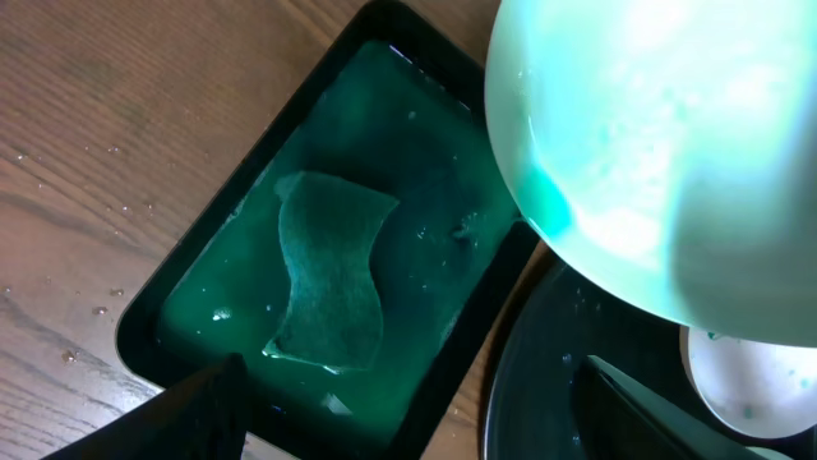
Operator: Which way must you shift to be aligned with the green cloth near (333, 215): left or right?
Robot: Left
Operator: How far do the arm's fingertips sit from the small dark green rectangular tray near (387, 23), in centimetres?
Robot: Approx. 26.1 cm
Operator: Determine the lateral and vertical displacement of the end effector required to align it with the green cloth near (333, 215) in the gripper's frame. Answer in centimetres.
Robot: 5.0 cm left; 4.0 cm down
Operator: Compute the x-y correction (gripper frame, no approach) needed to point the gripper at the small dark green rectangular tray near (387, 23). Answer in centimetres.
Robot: 1.6 cm left; 7.5 cm up
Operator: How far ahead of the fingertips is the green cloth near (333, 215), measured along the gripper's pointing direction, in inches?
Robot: Approx. 7.1 in
